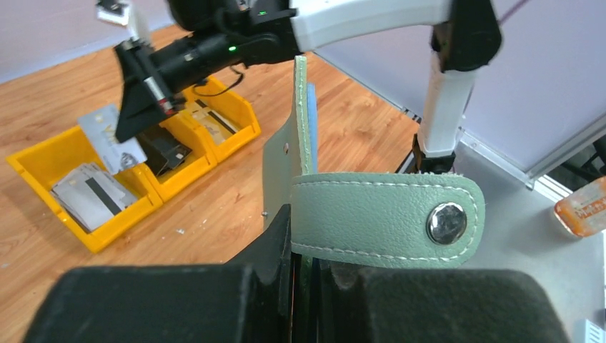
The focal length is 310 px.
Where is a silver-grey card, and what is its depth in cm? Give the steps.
Pixel: (121, 155)
Endpoints: (94, 111), (129, 167)
Apparent size = √((129 − 94)² + (167 − 111)²) = 66 px
Real size ≈ 8.5 cm
Depth = focal length × real size / apparent size = 310 × 8.5 / 66 = 39.9 cm
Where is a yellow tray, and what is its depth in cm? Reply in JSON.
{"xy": [43, 163], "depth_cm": 47.6}
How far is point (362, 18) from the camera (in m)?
0.36
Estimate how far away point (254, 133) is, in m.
0.64
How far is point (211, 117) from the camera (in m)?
0.66
